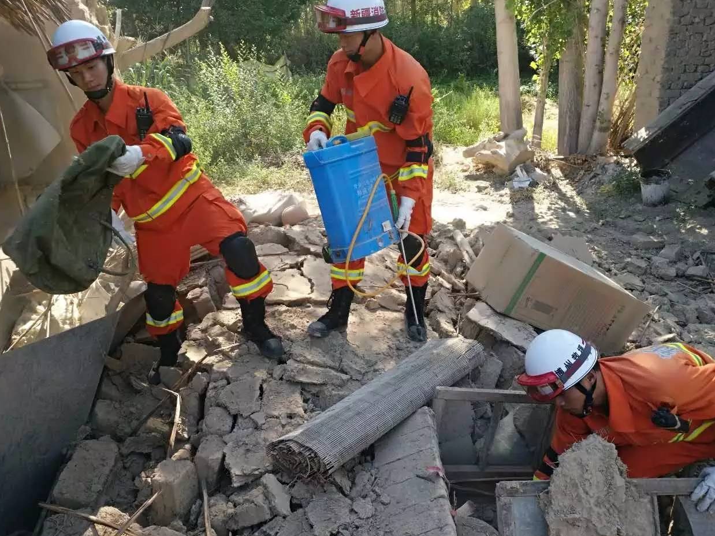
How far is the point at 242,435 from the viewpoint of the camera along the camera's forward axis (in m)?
2.82

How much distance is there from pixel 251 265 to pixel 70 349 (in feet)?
3.23

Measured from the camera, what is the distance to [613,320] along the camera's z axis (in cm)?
381

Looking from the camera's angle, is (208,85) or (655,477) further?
(208,85)

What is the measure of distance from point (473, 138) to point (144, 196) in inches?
296

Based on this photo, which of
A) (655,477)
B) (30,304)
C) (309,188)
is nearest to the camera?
(655,477)

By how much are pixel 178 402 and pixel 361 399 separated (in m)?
1.04

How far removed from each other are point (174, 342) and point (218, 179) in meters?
4.09

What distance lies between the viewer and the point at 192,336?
12.0ft

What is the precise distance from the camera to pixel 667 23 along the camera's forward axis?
6890mm

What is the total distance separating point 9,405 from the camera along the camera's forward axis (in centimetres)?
273

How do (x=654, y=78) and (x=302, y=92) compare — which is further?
(x=302, y=92)

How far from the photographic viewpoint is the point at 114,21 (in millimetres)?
13354

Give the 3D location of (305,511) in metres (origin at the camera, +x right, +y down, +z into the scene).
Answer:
(-0.21, 0.98, 2.41)

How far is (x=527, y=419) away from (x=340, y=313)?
4.01 ft

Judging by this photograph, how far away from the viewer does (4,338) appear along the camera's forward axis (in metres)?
3.46

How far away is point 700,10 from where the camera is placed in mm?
6735

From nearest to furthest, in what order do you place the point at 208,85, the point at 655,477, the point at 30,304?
the point at 655,477 < the point at 30,304 < the point at 208,85

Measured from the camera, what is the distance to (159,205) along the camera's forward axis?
3.11 meters

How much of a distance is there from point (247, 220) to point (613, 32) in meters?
5.16

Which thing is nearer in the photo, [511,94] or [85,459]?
[85,459]

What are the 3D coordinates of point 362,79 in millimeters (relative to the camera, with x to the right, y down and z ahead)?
(26, -1011, 3224)

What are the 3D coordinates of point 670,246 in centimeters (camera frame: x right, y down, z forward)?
(288, -20, 554)
